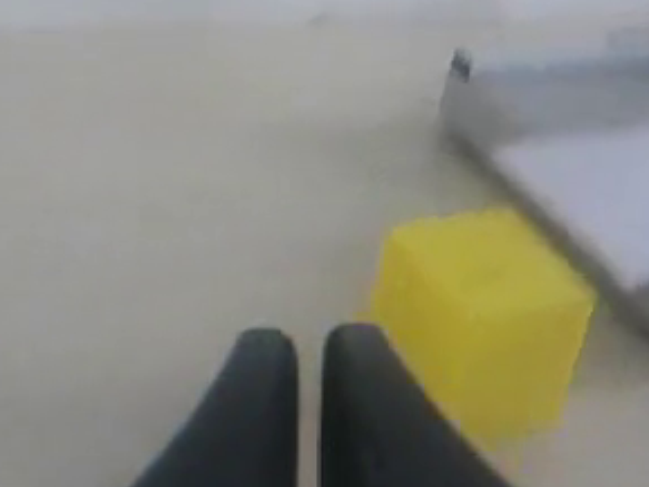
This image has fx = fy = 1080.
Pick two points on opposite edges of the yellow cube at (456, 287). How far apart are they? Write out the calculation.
Actual size ≈ 9.5 cm
Opposite edges: (396, 227), (564, 396)
Size in pixels = √((564 - 396)² + (396 - 227)²) = 238 px
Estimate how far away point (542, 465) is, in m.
0.41
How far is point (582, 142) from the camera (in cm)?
56.7
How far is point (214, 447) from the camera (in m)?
0.09
